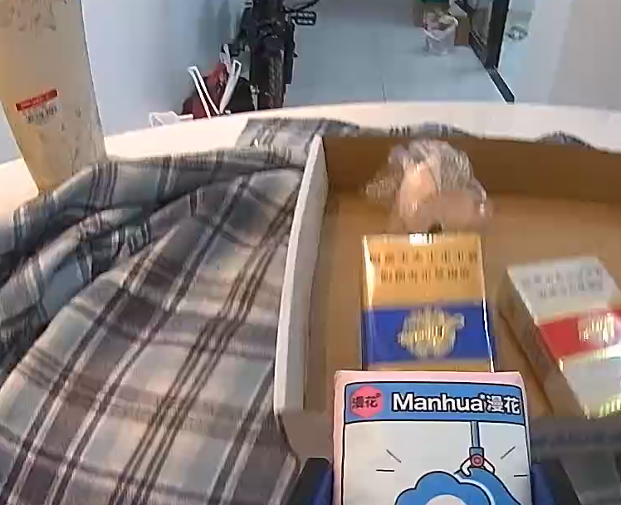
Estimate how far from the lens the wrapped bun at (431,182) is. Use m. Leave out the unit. 0.241
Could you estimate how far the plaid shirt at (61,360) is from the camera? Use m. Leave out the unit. 0.233
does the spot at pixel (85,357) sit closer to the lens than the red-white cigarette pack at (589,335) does No.
